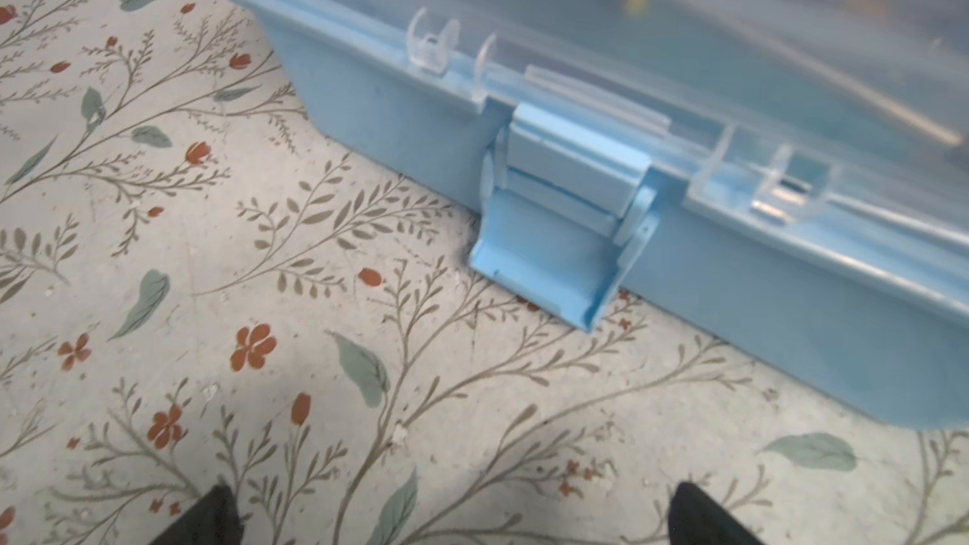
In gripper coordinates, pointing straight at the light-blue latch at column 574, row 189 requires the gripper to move up.
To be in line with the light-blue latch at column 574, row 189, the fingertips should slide 3.2 cm to the right.
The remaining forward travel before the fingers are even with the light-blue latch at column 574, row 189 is 4.3 cm.
